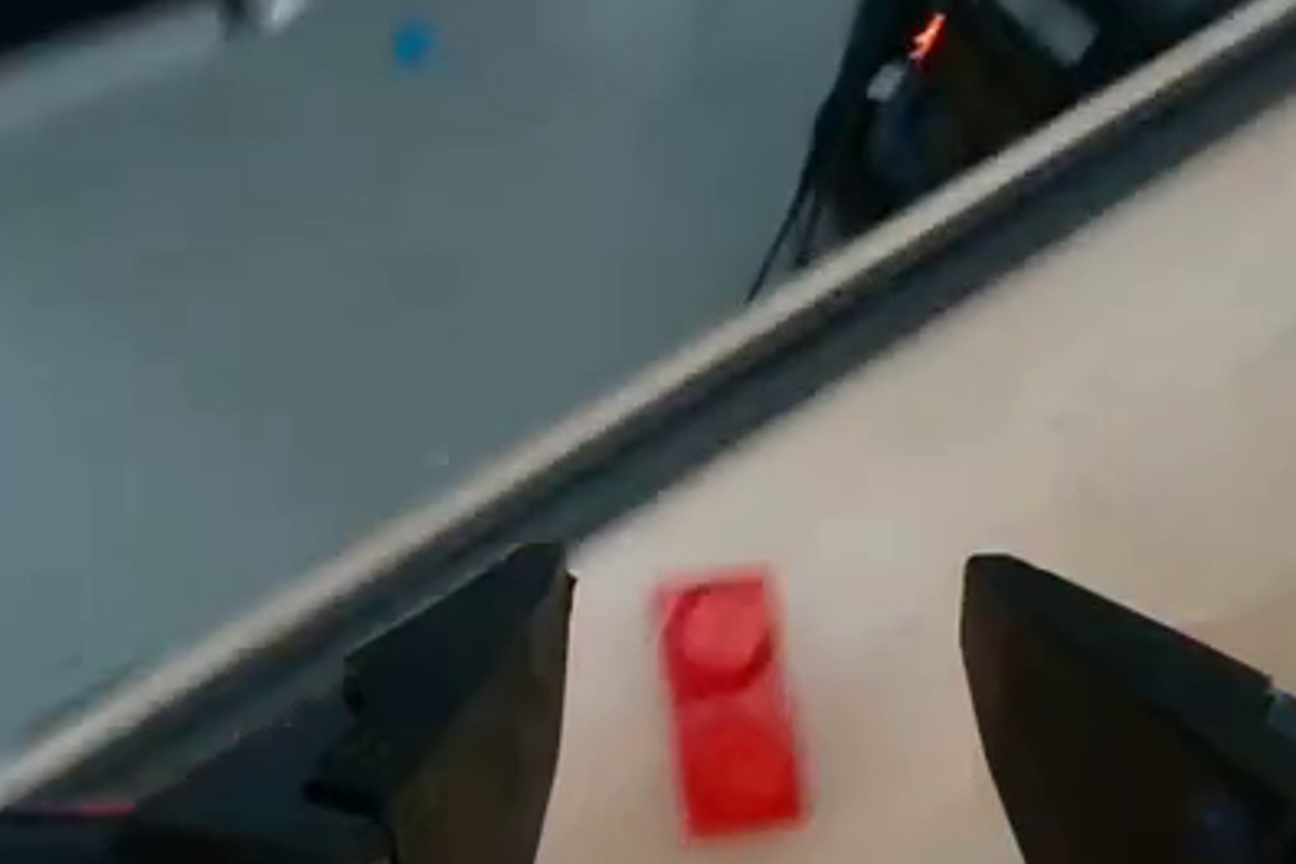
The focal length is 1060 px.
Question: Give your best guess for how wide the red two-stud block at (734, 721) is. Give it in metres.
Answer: 0.029

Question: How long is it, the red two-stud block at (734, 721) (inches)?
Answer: 2.4

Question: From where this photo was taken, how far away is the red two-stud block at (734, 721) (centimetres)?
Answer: 26.4

